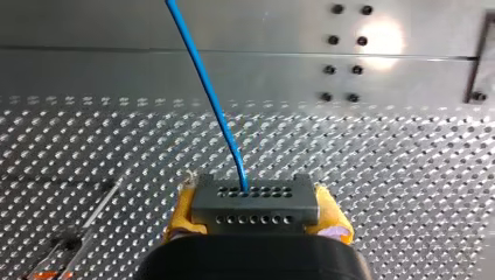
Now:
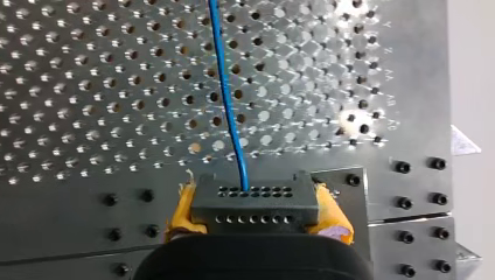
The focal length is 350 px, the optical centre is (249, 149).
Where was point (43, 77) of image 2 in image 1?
out of view
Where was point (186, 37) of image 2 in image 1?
out of view
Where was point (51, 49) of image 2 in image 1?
out of view
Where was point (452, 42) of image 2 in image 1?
out of view
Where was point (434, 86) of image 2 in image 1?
out of view
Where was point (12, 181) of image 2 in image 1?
out of view
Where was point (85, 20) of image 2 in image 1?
out of view
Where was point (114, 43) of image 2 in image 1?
out of view
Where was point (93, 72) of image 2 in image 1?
out of view
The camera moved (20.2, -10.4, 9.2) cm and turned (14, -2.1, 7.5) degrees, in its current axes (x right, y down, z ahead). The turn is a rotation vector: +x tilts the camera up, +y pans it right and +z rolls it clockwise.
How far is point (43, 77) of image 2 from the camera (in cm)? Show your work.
Match in image 1: out of view, so can't triangulate
Estimated depth ≈ 28.3 cm
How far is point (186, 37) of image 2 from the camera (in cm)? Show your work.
Match in image 1: out of view, so can't triangulate
Estimated depth ≈ 27.9 cm
